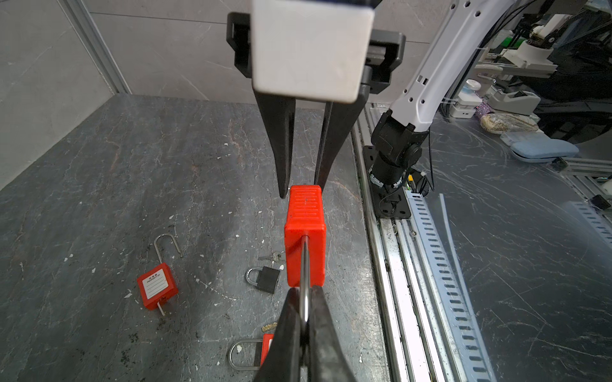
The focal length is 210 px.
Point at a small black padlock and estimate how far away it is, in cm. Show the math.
Pixel: (266, 281)
Opposite edges: (245, 273), (277, 282)
Span in the image = sqrt((277 - 245)**2 + (282 - 273)**2) = 33 px
True span ~ 5.4 cm
Depth = focal length * true span / span in the image = 210 * 5.4 / 33 = 34.4 cm
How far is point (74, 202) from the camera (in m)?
0.405
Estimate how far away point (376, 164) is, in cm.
45.2
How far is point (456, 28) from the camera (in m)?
0.286
